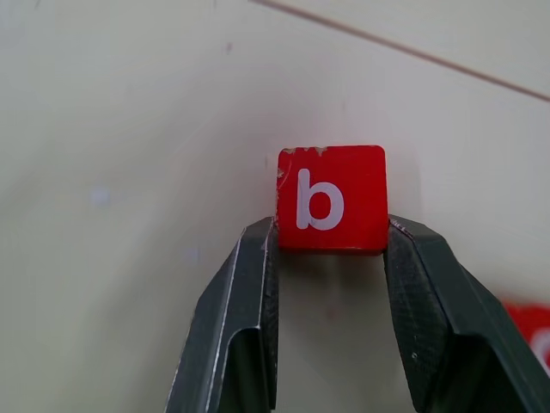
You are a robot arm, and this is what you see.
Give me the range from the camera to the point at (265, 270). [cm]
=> 7.1
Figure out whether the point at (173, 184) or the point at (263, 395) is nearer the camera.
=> point at (263, 395)
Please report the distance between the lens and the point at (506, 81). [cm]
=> 12.5
